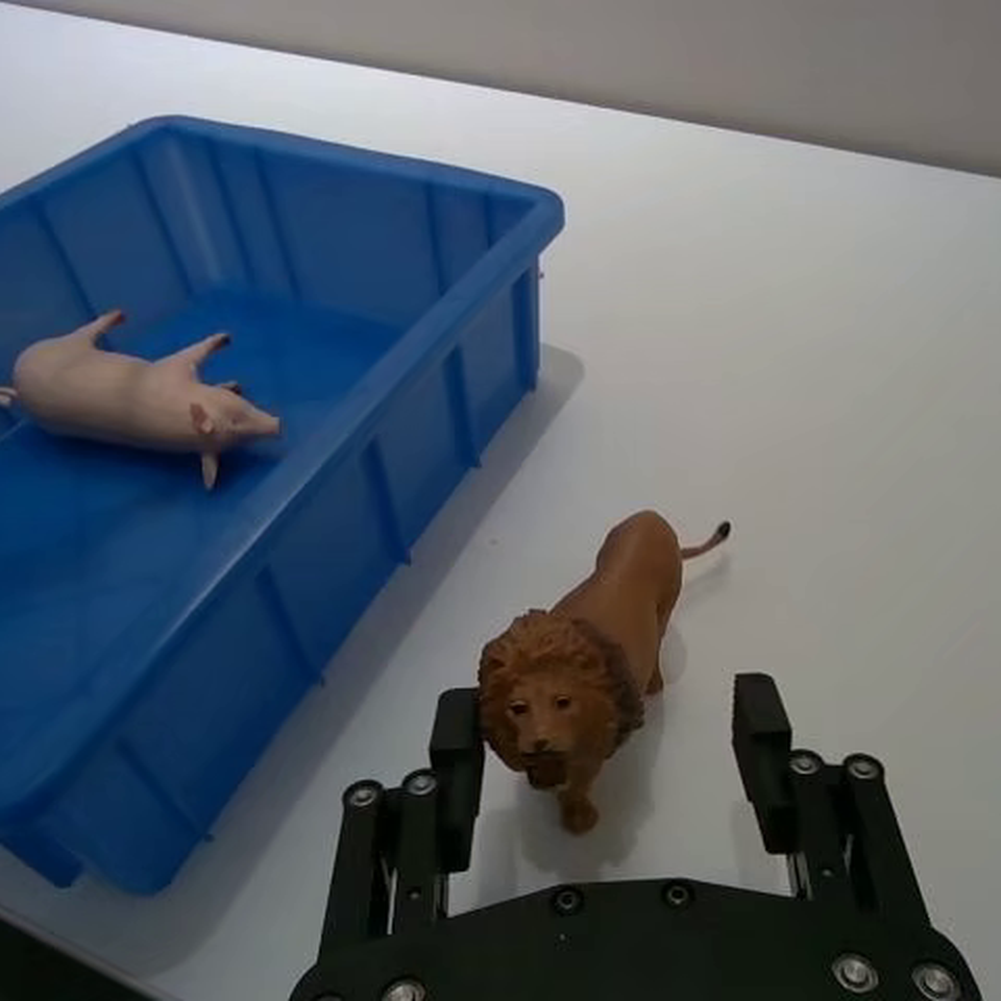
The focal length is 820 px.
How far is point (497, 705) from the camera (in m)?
0.156
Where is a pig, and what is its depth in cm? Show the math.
Location: (80, 391)
Endpoints: (31, 344), (279, 433)
Span in the image = sqrt((279 - 31)^2 + (433 - 344)^2) = 263 px
Actual span: about 8.9 cm
Distance = focal length * actual span / span in the image = 820 * 8.9 / 263 = 27.7 cm
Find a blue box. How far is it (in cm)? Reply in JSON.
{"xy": [117, 720], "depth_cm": 14.8}
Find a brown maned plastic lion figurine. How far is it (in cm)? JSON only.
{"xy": [568, 676], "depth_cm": 15.4}
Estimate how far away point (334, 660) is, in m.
0.233
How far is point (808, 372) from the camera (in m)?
0.332
